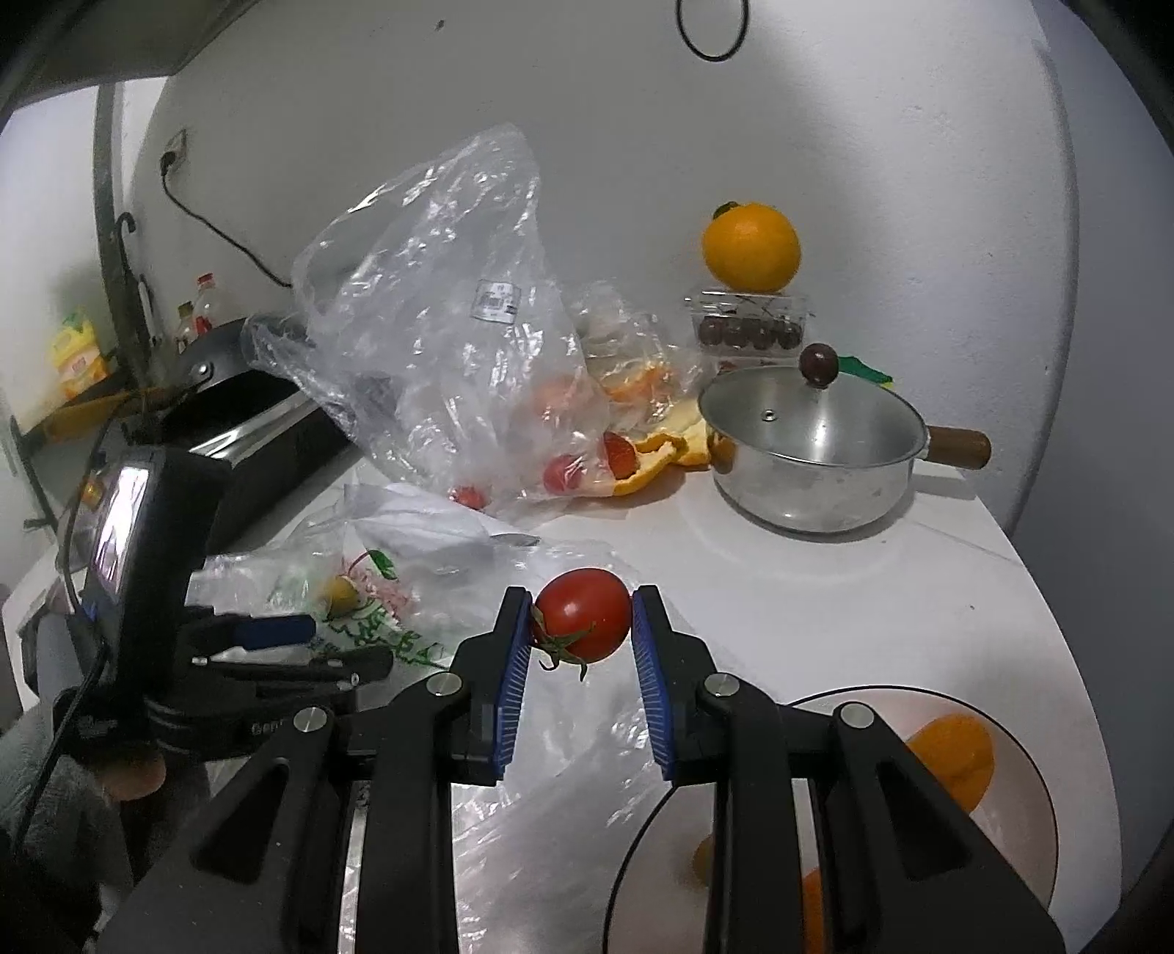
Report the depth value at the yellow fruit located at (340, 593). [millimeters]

241mm.

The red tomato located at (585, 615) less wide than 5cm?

Yep.

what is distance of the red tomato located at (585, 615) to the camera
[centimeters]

10.9cm.

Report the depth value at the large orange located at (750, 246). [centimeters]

34.3cm.

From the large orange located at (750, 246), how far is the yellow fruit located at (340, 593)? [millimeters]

418mm.

